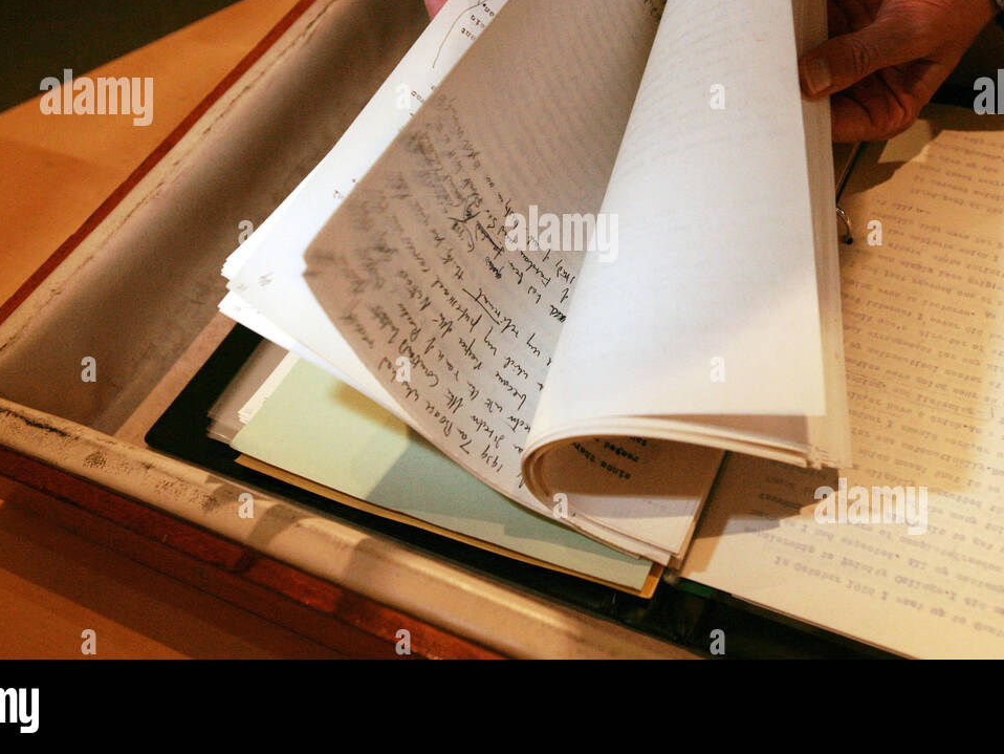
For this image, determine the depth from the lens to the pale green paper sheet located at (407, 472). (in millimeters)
433

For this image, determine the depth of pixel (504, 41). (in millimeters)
412

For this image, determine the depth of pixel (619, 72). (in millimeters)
496

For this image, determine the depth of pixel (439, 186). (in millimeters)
386

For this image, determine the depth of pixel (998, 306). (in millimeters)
461

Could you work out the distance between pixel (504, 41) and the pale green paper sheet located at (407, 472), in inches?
7.4

